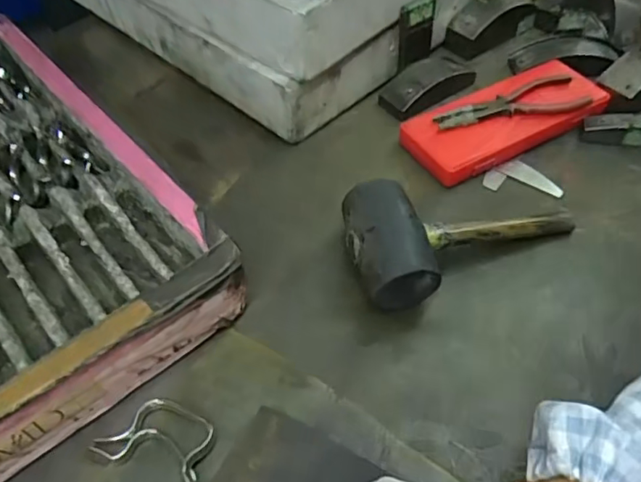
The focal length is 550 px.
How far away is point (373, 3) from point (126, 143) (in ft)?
1.032

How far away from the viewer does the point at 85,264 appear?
21.43 inches

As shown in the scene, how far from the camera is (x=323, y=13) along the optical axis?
0.566m

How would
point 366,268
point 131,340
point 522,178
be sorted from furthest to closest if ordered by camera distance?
point 522,178, point 366,268, point 131,340

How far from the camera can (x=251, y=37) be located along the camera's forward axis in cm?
62.1

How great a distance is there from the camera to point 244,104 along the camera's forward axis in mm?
704

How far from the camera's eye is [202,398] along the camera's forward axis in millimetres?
476

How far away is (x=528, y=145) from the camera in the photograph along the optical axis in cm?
66.3

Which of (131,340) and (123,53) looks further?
(123,53)

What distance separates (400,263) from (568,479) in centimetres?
22.4

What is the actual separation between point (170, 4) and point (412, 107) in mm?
329

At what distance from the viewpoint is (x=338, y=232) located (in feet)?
1.925

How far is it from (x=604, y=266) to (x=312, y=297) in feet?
0.998

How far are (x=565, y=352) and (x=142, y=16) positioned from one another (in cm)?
66.9

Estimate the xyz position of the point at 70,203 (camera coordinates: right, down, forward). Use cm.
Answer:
(-23.8, -3.6, 52.9)

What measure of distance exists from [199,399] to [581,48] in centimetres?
66.6

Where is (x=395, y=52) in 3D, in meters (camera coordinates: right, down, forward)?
(0.099, -0.247, 0.729)

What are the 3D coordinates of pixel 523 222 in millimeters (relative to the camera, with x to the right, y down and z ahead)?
(205, -19, 560)

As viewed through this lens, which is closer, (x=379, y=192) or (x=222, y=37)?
(x=379, y=192)

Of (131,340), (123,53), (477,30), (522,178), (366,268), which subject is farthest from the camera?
(123,53)

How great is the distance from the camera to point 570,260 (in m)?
0.576

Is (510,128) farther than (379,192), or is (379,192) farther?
(510,128)

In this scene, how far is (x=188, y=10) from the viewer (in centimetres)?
67.3
